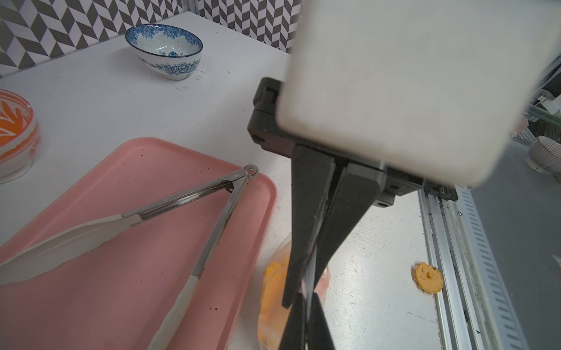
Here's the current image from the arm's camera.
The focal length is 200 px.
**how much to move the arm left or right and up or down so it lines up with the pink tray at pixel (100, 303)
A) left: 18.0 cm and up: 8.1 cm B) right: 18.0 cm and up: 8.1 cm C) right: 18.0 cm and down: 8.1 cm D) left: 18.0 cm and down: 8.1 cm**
D) left: 18.0 cm and down: 8.1 cm

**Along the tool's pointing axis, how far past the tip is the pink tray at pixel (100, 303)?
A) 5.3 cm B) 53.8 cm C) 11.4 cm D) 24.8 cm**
A) 5.3 cm

